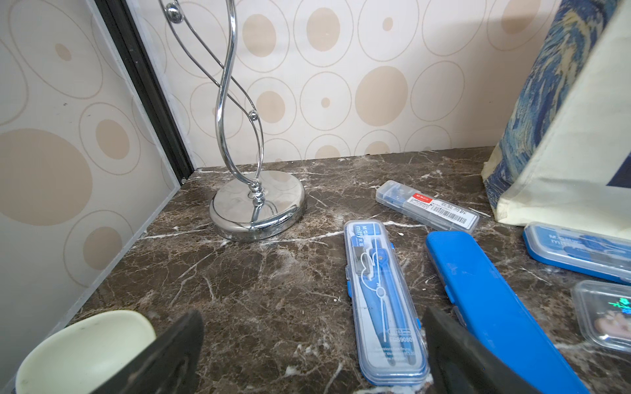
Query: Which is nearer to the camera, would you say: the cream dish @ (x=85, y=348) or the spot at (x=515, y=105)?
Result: cream dish @ (x=85, y=348)
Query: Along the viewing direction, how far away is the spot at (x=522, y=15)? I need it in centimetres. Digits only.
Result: 37.4
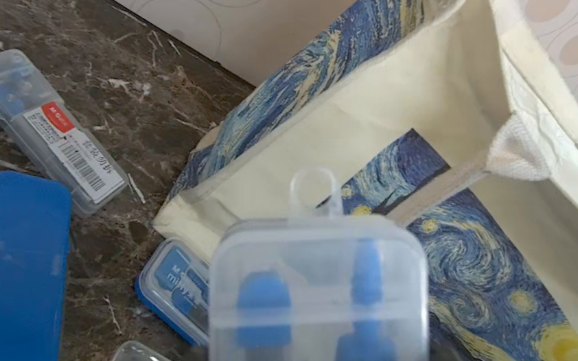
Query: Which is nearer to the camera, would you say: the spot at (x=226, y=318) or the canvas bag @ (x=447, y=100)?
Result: spot at (x=226, y=318)
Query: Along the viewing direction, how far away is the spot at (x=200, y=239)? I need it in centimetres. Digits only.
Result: 38.6
